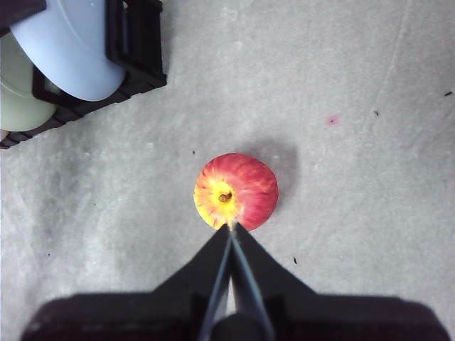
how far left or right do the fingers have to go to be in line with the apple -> 0.3 centimeters right.
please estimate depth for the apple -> 26.8 centimeters.
